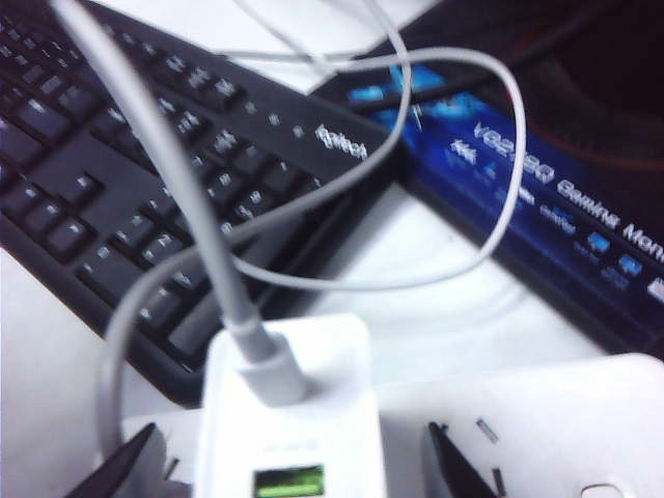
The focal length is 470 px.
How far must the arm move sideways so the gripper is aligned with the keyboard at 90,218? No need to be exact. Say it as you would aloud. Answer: left: ten centimetres
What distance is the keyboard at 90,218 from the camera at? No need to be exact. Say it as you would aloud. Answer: twenty-one centimetres
